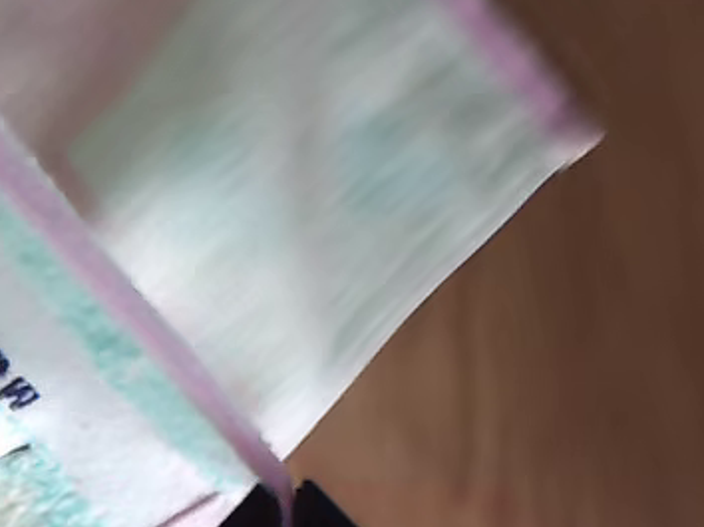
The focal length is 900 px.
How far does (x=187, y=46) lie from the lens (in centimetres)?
23.5

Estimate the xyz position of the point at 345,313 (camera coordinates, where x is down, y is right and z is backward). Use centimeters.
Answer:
(1.3, -0.2, -23.5)

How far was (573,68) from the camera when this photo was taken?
0.869ft

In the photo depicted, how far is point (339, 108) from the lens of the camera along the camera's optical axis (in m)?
0.244

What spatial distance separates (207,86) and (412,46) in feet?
0.190

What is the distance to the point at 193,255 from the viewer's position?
0.741 feet

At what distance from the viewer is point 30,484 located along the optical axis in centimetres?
20.3

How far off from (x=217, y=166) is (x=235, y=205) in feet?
0.037

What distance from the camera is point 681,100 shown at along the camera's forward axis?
10.76 inches

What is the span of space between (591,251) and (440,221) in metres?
0.045

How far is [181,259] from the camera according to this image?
0.225m

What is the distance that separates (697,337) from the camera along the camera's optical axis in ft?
0.864

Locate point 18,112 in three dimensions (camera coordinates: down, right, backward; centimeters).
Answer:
(-3.7, -8.2, -22.0)

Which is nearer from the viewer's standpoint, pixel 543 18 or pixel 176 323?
pixel 176 323

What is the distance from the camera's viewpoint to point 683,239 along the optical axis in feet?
0.875

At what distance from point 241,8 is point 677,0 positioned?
0.423 ft

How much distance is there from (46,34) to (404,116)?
0.095m

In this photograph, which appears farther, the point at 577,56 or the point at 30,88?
the point at 577,56

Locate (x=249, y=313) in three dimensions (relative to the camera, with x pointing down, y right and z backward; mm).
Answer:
(13, -26, -228)

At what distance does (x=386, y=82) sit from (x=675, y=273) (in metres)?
0.098
